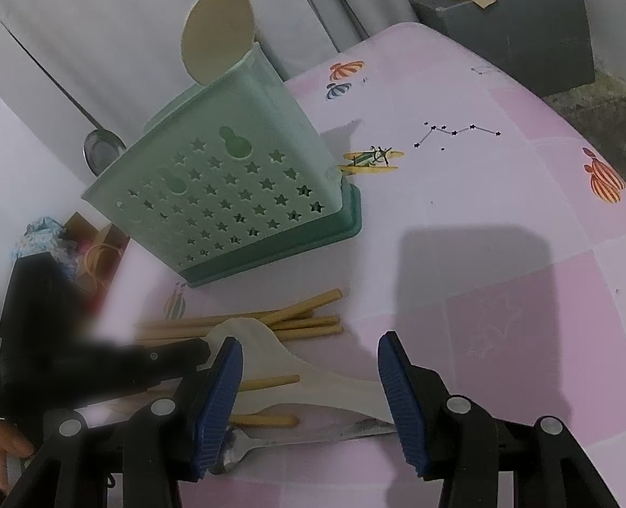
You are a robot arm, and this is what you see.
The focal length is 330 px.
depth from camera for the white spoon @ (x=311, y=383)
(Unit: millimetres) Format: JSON {"answer_mm": 171}
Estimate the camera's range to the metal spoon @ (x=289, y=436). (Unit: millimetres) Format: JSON {"answer_mm": 170}
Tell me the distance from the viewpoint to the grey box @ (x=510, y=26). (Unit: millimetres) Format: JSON {"answer_mm": 667}
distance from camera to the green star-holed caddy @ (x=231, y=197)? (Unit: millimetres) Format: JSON {"answer_mm": 222}
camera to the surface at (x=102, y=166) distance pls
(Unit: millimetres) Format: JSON {"answer_mm": 243}
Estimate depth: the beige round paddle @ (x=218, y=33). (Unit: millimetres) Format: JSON {"answer_mm": 140}
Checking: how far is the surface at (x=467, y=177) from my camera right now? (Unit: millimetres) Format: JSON {"answer_mm": 214}
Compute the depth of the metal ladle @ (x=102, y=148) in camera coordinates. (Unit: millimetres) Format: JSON {"answer_mm": 245}
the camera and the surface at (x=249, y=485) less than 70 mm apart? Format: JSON {"answer": false}
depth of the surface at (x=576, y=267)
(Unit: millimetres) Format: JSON {"answer_mm": 137}
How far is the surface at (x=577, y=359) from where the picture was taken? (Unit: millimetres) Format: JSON {"answer_mm": 113}
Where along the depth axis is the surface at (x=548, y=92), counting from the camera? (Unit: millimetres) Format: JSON {"answer_mm": 820}
